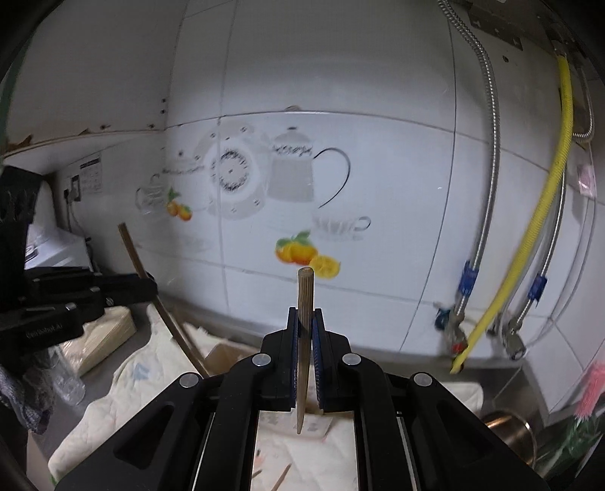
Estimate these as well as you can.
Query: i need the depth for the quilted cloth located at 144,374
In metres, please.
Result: 0.363 metres.
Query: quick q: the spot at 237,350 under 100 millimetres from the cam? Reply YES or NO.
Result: NO.
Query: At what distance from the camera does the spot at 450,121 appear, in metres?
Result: 0.214 metres.
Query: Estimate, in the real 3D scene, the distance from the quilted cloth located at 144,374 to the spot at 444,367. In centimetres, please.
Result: 59.6 centimetres.
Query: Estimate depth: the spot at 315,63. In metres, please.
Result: 0.230 metres.
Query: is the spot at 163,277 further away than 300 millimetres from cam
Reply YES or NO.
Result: YES.
